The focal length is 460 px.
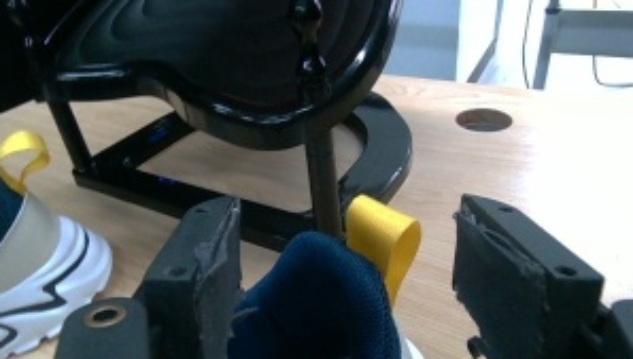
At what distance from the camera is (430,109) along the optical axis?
0.459m

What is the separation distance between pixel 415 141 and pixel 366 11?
0.168m

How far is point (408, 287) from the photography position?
0.266m

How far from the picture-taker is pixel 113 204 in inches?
14.60

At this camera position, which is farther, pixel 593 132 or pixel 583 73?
pixel 583 73

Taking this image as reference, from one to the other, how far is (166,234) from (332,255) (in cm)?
22.1

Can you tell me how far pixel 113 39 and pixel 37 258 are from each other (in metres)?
0.181

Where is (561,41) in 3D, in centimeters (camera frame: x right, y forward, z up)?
(80.1, 154.0, 45.0)

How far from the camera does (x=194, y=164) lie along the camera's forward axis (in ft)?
1.359

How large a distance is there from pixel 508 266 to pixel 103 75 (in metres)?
0.300

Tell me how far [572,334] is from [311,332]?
0.321 feet

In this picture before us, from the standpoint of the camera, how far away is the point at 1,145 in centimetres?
24.3

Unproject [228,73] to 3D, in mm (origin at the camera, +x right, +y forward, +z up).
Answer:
(-52, 272, 62)

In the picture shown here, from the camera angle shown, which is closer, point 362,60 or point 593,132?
point 362,60

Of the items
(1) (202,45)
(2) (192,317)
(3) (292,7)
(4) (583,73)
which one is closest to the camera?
(2) (192,317)

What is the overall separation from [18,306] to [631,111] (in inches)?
19.43

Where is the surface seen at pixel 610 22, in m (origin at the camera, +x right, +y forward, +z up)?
(0.910, 1.461, 0.485)

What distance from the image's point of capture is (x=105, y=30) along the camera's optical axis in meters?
0.363

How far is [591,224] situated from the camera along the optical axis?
29.7 centimetres

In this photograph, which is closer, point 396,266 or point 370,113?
point 396,266

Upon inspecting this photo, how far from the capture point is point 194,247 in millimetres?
80

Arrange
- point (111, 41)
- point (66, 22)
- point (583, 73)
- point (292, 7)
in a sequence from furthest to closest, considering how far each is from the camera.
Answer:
point (583, 73) > point (66, 22) > point (111, 41) > point (292, 7)

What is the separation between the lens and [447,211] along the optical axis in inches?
12.67
